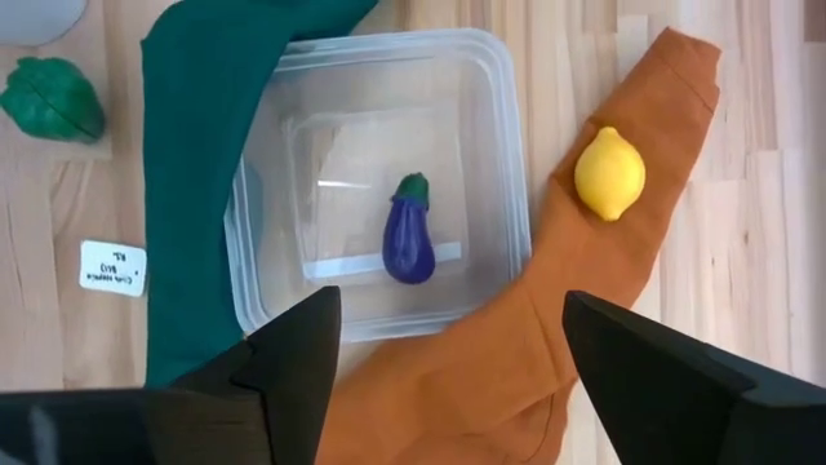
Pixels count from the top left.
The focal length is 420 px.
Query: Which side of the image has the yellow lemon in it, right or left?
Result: right
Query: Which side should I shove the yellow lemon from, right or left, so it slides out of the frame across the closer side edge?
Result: left
